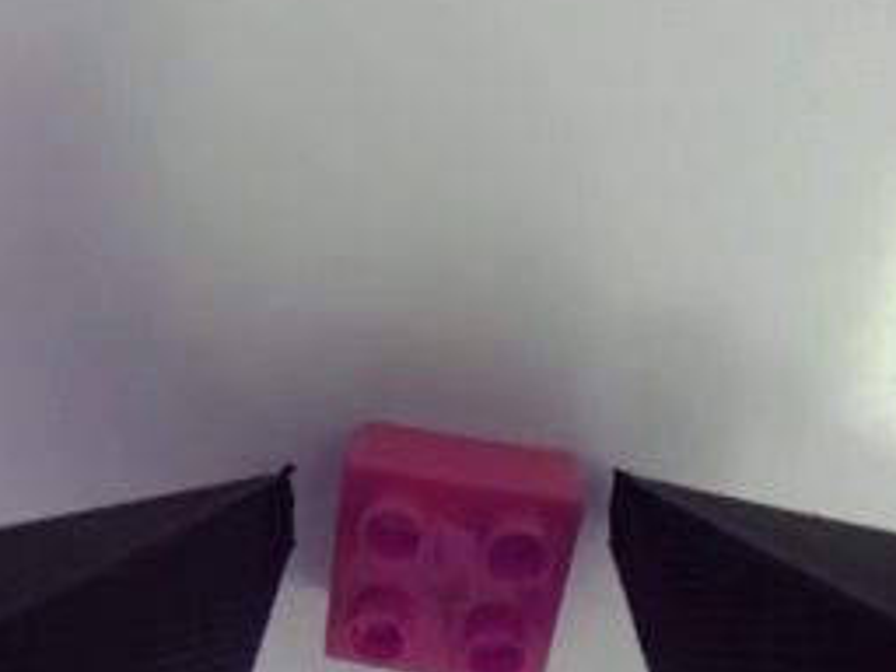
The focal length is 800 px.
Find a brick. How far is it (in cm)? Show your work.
Position in the image: (463, 558)
Edges: (335, 538), (567, 576)
Apparent size = sqrt((567 - 335)^2 + (576 - 538)^2) = 235 px
Physical size ≈ 3.0 cm
Depth = focal length * physical size / apparent size = 800 * 3.0 / 235 = 10.2 cm
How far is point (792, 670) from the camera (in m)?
0.063
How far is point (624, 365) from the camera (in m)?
0.115
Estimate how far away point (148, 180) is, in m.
0.116
